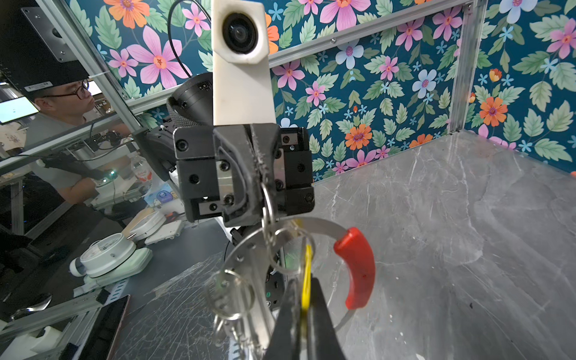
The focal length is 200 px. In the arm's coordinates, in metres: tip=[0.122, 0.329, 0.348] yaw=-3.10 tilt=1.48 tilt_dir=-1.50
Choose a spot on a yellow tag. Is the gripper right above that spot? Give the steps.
Yellow tag: at (307, 281)
Spot straight below the gripper: below the image
Offset right in the image ≈ 0.007 m
Offset up in the image ≈ -0.004 m
Image right, in the arm's axes = (cos(yaw), sin(yaw)) = (cos(-3.10), sin(-3.10)) = (-0.999, -0.042)
Image up, in the arm's axes = (-sin(yaw), cos(yaw)) = (0.042, -0.999)
Move = offset right × image right + offset up × image up = 0.007 × (-0.999, -0.042) + (-0.004) × (0.042, -0.999) = (-0.007, 0.004) m
Goal = tip + move = (0.122, 0.329) + (-0.007, 0.004) = (0.115, 0.333) m
Distance to move = √((-0.007)² + 0.004²) = 0.008 m
Lined up (within 0.02 m)? 0.008 < 0.02, so yes
